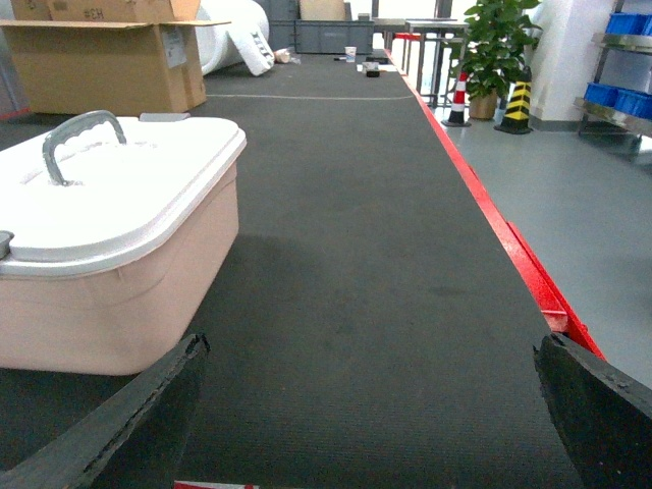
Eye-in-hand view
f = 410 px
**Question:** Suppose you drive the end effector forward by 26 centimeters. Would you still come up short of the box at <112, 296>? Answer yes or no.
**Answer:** no

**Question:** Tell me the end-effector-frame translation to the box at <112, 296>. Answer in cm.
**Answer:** left: 17, down: 10 and forward: 16

